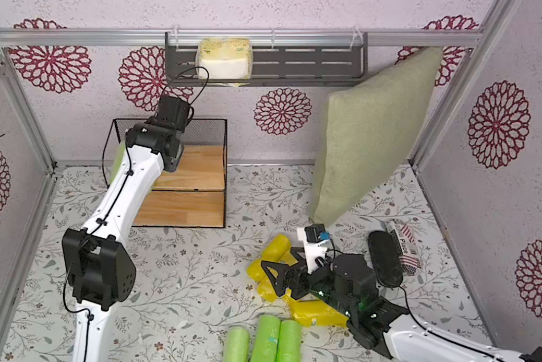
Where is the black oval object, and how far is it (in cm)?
(388, 242), 103.3 cm
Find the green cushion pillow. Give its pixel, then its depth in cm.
(372, 123), 85.9 cm
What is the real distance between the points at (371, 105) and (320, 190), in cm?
25.1
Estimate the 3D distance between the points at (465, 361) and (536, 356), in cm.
7.4
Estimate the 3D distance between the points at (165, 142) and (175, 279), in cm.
42.8
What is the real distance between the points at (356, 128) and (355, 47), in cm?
23.9
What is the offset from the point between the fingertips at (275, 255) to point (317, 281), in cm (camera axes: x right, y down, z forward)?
6.3, 3.5, -10.6
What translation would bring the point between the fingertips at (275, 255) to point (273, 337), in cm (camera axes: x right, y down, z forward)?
-0.5, 18.0, 0.6
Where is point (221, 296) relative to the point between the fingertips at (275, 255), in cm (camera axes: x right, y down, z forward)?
-11.5, 11.7, 11.4
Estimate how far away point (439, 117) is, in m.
1.123
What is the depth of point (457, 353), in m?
0.512
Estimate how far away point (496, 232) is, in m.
0.939
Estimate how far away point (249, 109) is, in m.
1.151
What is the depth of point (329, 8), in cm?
91.6
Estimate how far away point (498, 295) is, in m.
0.937
